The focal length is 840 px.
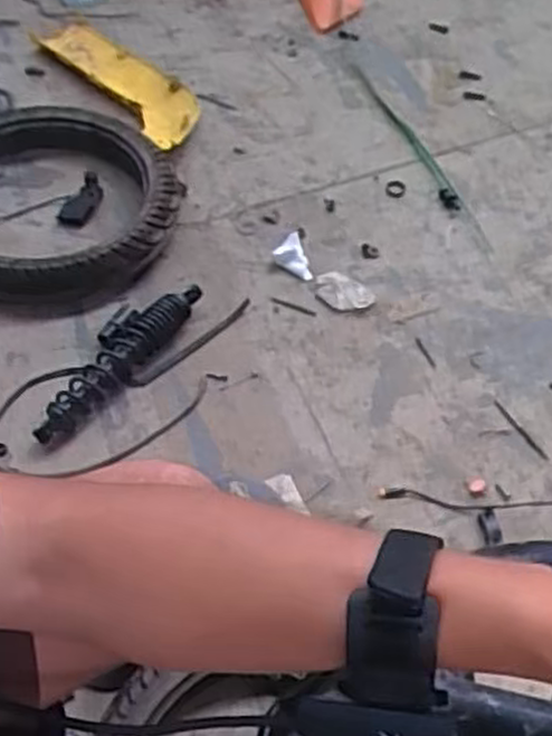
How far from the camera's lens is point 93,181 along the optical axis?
1.15 m

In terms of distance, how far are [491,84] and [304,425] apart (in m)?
0.70

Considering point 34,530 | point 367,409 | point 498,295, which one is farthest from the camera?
point 498,295

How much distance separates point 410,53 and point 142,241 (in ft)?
2.03

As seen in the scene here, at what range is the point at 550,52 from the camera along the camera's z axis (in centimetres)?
142.9

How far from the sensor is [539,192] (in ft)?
4.13

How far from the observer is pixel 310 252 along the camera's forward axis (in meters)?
1.16

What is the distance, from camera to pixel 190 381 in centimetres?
102.2

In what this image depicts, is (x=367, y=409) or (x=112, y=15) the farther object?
(x=112, y=15)

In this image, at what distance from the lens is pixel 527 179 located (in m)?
1.27

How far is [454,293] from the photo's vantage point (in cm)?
114.0

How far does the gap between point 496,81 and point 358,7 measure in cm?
27.5

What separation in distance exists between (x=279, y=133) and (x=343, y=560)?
3.385 feet

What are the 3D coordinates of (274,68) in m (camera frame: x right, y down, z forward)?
(-0.004, -0.465, 1.348)

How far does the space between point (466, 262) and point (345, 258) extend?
0.17 meters

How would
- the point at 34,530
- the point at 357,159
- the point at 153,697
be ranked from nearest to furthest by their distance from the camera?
the point at 34,530
the point at 153,697
the point at 357,159

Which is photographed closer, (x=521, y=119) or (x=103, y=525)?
(x=103, y=525)

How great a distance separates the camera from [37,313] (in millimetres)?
1056

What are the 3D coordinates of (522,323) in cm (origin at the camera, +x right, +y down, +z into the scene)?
(32.1, -5.7, 112.5)

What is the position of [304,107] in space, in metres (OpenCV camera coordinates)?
(0.042, -0.394, 1.312)

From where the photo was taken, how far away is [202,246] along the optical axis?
1143 mm

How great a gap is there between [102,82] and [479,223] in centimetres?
60.3

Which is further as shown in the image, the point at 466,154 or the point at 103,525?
the point at 466,154
